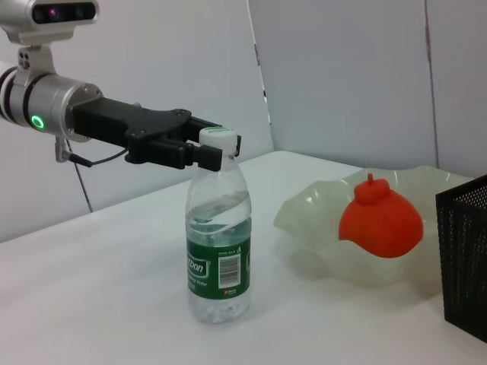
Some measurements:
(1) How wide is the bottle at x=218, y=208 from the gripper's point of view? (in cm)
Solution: About 5.8 centimetres
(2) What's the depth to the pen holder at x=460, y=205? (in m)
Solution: About 0.324 metres
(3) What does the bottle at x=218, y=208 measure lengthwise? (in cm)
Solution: About 17.9 centimetres
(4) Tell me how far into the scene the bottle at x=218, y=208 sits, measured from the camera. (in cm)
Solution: About 39.7 centimetres
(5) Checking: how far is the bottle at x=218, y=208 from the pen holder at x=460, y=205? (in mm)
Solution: About 188 millimetres
